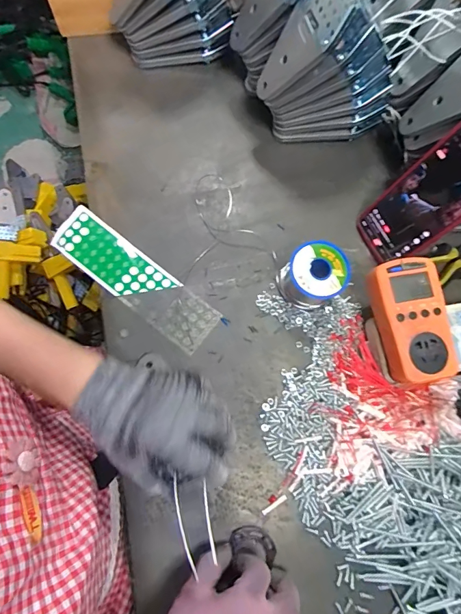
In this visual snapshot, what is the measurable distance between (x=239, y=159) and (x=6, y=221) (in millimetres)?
814

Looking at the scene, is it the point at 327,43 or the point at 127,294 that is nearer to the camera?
the point at 327,43

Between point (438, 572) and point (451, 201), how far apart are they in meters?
0.38

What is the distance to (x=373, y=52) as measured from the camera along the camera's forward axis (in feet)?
1.34

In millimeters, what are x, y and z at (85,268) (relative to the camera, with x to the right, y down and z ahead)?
(-177, -47, 480)

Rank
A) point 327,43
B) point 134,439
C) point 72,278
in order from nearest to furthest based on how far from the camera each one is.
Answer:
point 134,439
point 327,43
point 72,278

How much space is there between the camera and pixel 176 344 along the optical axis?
0.46 m

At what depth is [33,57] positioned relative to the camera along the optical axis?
1414 millimetres

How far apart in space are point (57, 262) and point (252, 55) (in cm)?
80.1

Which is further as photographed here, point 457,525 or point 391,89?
point 391,89

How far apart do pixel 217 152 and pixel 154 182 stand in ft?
0.31

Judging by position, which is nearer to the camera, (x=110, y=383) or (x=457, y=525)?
(x=110, y=383)

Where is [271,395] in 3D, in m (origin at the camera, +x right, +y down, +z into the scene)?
(0.046, 0.101, 0.449)

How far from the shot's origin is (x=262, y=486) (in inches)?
16.89

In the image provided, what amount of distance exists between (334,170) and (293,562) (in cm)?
47.2

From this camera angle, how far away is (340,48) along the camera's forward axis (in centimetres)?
40.2

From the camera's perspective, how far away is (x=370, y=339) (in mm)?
450

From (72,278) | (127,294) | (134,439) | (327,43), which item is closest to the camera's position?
(134,439)

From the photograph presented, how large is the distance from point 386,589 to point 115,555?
300 millimetres

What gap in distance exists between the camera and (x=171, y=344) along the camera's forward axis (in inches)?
18.12

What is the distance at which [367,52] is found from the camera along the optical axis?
0.41 metres

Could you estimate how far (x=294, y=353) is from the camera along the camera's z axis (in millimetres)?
463

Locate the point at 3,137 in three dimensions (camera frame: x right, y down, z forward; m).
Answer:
(-0.832, -0.622, 1.442)
